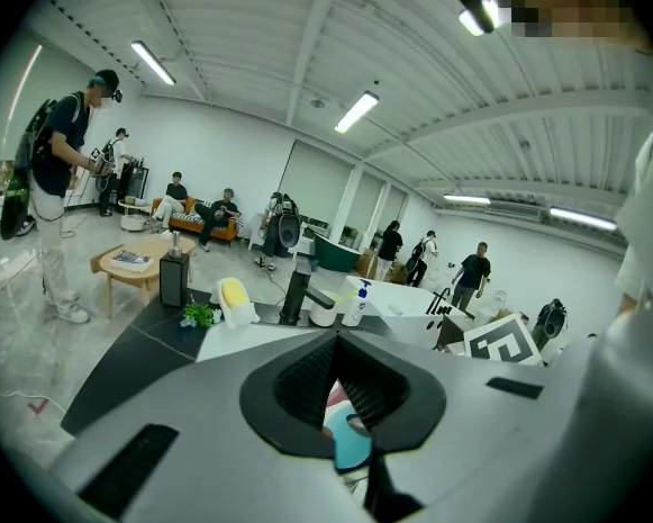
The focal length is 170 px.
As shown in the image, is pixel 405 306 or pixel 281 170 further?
pixel 281 170

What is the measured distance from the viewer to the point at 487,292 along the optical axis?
8.788 feet

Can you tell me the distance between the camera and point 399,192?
404.2cm

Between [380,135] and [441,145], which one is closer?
[441,145]

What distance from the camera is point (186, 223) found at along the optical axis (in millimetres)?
2392

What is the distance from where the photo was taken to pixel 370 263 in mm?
3580

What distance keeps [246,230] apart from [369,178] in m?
3.048

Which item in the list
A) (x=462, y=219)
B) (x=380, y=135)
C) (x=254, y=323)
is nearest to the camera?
(x=254, y=323)

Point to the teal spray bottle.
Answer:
[350, 442]

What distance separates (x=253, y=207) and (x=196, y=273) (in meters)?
1.931

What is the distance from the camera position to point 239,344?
36.3cm

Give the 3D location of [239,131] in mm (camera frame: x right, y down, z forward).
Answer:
(-1742, -2550, 2614)

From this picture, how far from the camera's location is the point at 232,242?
3.022 m

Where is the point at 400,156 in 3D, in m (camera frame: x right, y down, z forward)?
(1.496, -2.102, 2.888)

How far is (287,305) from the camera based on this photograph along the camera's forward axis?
502mm

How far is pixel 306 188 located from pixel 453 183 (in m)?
3.099

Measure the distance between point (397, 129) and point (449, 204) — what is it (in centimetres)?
293.4

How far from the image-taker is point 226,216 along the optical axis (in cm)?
262.8
